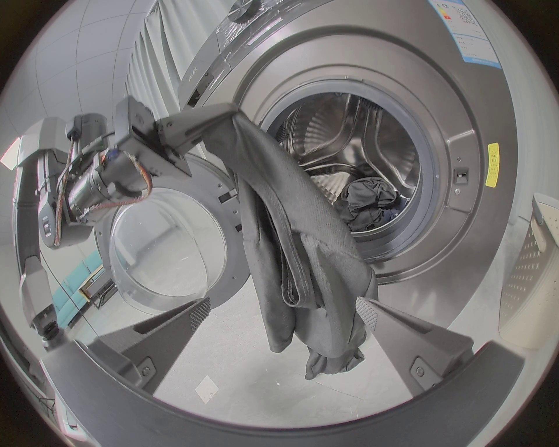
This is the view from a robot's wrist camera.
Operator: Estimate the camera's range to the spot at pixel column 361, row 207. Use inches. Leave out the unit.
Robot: 13.8
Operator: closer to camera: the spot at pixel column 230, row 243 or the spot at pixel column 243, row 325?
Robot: spot at pixel column 230, row 243
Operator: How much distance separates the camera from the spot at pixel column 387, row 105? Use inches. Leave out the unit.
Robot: 4.8
